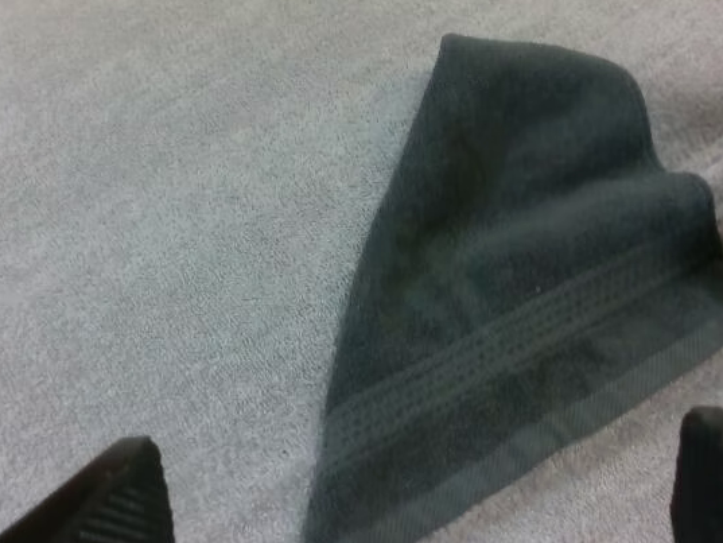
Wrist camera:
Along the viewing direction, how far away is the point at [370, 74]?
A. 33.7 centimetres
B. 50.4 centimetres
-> B. 50.4 centimetres
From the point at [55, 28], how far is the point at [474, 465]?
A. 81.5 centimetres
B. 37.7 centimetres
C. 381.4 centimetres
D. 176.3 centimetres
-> B. 37.7 centimetres
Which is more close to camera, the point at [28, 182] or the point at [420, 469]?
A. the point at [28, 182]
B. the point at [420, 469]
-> B. the point at [420, 469]
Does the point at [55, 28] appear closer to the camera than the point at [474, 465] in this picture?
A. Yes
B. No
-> B. No
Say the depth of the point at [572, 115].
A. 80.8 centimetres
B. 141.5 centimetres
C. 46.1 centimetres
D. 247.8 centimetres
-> C. 46.1 centimetres
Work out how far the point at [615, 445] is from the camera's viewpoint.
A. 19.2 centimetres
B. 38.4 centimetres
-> B. 38.4 centimetres
